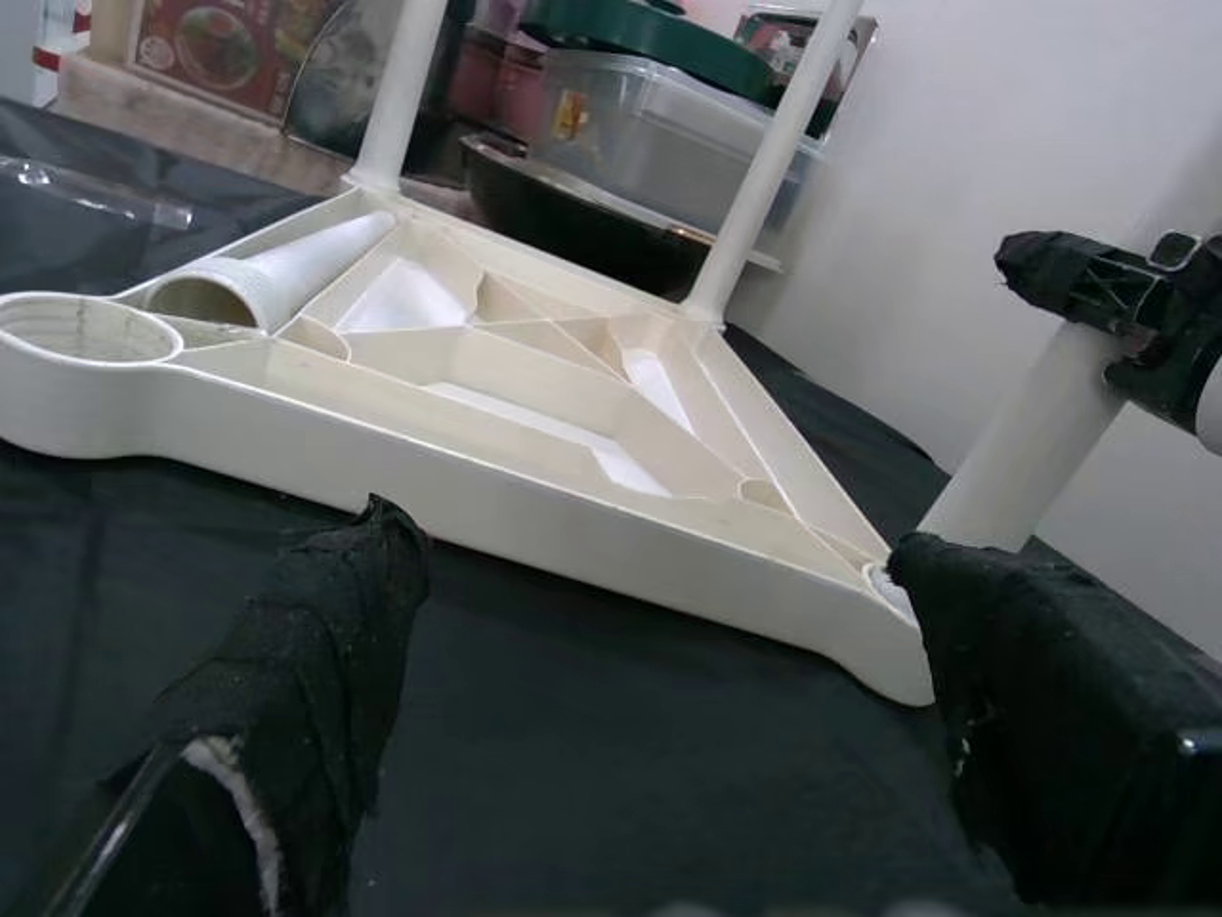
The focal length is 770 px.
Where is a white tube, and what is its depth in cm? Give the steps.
Pixel: (1051, 425)
Opposite edges: (993, 417), (1072, 473)
Size in pixels = √((1072 − 993)² + (473 − 417)²) = 97 px
Real size ≈ 3.4 cm
Distance from the camera = focal length × real size ÷ size in pixels = 770 × 3.4 ÷ 97 = 27.0 cm
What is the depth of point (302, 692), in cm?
6.5
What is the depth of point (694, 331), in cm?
54.9
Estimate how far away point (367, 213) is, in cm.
49.5
